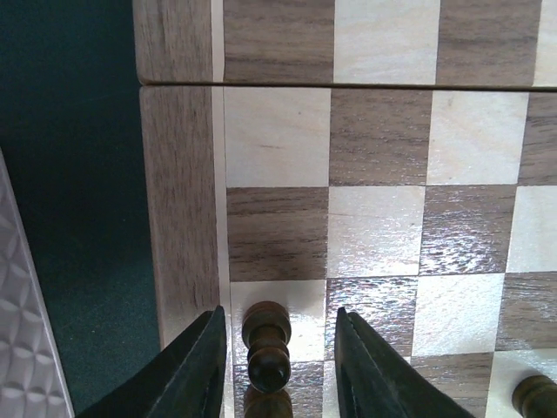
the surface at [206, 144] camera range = 9.8 centimetres.
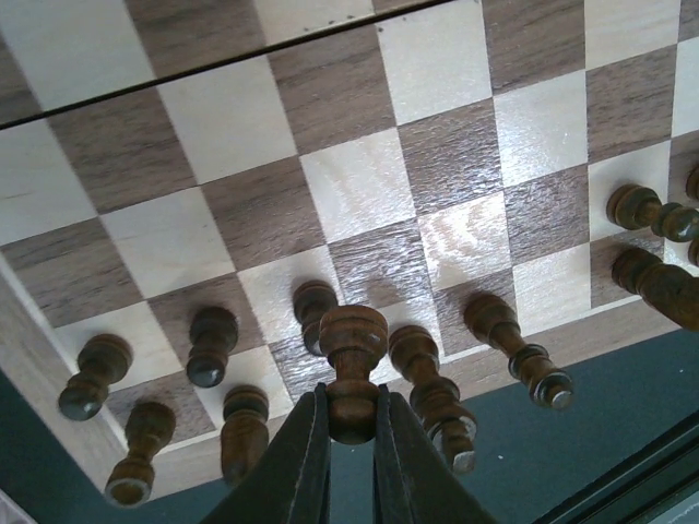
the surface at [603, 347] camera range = 17.8 centimetres.
